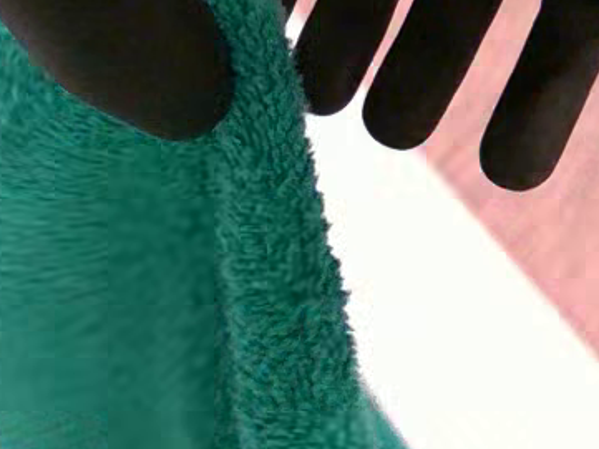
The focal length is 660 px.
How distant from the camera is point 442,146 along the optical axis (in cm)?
63.2

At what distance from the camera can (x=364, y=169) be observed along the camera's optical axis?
1.879 ft

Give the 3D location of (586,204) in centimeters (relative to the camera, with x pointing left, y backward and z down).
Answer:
(-24.5, -55.3, -1.7)

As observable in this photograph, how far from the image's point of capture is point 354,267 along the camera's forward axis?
1.622 feet

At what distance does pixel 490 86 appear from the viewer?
0.59 m

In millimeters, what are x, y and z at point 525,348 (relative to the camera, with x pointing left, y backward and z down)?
(-180, -526, 98)

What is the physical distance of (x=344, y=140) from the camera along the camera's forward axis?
586 millimetres

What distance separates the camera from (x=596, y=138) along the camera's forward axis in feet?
1.77

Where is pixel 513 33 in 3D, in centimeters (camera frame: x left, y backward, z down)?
(-19.3, -57.3, -17.2)

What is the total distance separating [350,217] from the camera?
0.52 m

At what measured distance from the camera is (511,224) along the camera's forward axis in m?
0.60

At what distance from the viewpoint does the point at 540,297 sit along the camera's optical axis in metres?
0.58
